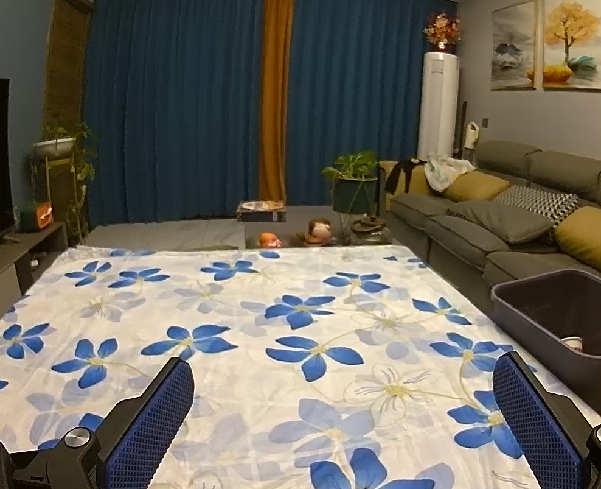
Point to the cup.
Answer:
[572, 343]

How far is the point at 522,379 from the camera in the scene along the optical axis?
79mm

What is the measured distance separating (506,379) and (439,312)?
1.548 feet

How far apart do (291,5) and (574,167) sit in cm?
279.2

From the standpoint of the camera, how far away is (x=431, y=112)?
3.236 metres

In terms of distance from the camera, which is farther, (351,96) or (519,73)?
(351,96)

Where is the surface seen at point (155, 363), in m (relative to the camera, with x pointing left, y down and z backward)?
(0.176, 0.139, -0.402)

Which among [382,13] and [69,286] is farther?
[382,13]

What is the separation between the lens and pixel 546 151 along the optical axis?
2.159 m

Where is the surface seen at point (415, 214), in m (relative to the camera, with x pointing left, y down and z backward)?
(-0.771, -0.206, -2.423)

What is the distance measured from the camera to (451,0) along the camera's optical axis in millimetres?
3136

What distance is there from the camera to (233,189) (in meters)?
3.450

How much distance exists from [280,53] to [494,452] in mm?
3484

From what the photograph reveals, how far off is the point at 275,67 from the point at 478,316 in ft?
10.535

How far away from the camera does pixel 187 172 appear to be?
10.909ft

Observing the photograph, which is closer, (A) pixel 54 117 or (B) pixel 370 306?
(B) pixel 370 306

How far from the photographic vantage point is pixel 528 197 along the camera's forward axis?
6.538 ft

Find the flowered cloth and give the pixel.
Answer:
(251,357)

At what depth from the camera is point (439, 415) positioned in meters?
0.324
